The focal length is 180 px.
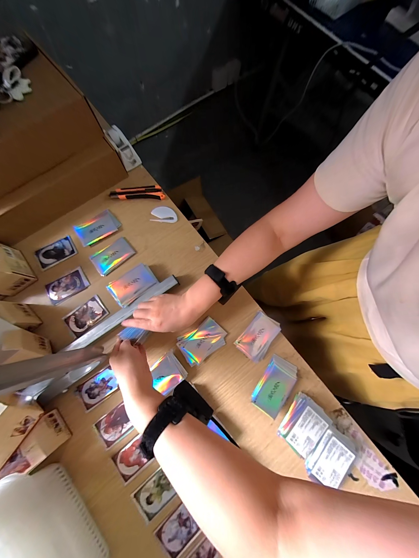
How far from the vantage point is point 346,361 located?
1.531 ft

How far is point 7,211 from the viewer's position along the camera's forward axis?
1.334ft

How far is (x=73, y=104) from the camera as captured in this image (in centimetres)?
37.4

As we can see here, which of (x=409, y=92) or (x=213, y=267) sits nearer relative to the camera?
(x=409, y=92)

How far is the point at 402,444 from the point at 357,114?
7.563ft

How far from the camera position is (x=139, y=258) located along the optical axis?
1.548 ft

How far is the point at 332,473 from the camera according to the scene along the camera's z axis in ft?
1.158

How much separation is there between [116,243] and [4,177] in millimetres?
255

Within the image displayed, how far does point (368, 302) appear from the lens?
0.371m

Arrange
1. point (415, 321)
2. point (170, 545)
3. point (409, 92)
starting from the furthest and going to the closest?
point (170, 545) → point (415, 321) → point (409, 92)

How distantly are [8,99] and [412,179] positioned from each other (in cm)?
67.2

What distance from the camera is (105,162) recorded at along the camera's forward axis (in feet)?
1.496

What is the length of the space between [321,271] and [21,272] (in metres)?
0.732

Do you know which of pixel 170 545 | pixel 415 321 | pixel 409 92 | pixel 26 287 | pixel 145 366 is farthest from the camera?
pixel 26 287

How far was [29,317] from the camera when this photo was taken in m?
0.414

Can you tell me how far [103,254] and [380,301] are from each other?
1.814 feet

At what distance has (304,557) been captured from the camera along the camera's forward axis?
139 millimetres

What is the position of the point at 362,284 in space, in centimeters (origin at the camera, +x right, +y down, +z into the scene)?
(31.8, 1.2, 38.2)

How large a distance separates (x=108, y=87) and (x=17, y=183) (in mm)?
967

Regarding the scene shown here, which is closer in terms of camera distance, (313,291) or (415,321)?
(415,321)

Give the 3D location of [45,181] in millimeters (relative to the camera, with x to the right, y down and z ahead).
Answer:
(-364, -216, 407)

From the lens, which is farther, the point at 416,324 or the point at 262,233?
the point at 262,233

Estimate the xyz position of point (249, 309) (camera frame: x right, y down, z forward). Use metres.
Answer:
(0.098, 0.074, 0.450)
